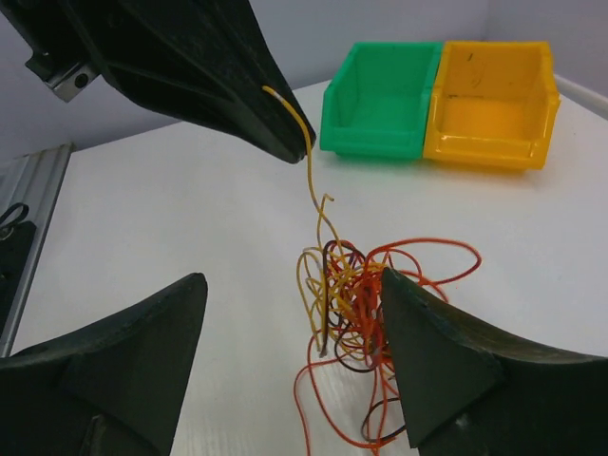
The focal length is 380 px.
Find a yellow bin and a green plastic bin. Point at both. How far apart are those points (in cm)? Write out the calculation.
Yellow bin: pixel (495, 99), depth ≈ 50.7 cm
Green plastic bin: pixel (376, 99), depth ≈ 55.5 cm
Gap across the image ≈ 15.4 cm
Depth gap = 55.5 - 50.7 = 4.8 cm
Total distance = √(gap across the image² + depth gap²) = √(15.4² + 4.8²) = 16.1 cm
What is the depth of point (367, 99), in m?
0.555
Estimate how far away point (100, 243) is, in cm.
43.6
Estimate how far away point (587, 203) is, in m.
0.370
